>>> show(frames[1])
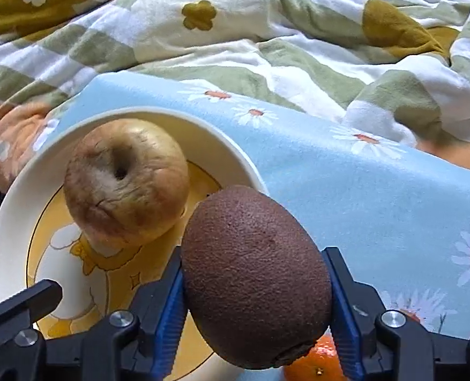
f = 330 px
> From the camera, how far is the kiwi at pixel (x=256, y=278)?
3.6 in
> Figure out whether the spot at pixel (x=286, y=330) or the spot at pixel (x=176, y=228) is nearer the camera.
The spot at pixel (x=286, y=330)
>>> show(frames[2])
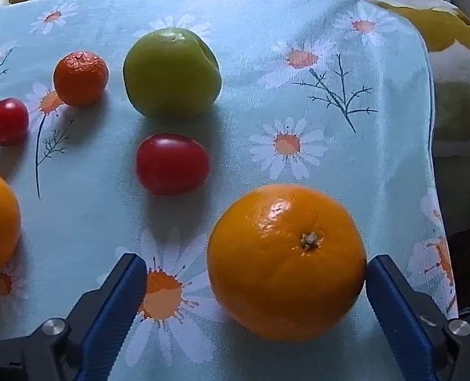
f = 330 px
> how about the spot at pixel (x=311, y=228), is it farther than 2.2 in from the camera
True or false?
True
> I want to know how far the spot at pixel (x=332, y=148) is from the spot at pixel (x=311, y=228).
3.3 in
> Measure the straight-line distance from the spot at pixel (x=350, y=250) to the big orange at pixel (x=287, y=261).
0.9 in
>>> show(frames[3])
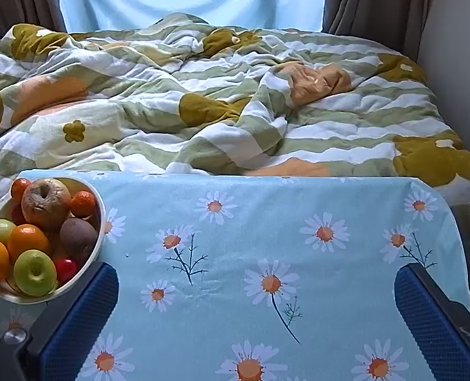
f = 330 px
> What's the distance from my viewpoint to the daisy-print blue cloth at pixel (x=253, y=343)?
12.5 in
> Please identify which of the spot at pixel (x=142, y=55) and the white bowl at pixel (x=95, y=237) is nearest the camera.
The white bowl at pixel (x=95, y=237)
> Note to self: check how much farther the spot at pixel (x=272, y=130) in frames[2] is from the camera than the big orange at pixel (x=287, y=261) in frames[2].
3.3 in
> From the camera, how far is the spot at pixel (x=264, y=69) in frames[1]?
18.7 in
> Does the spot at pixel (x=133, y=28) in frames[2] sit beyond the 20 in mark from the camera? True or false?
False
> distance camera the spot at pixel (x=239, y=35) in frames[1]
21.4 in
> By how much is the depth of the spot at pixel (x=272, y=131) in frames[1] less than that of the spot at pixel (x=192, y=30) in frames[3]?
36.8 in
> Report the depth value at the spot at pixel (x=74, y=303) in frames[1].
7.6 in
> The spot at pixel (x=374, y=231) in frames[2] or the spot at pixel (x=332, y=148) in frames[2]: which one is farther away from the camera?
The spot at pixel (x=332, y=148) in frames[2]
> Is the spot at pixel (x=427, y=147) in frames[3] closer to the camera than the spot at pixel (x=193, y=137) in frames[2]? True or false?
False
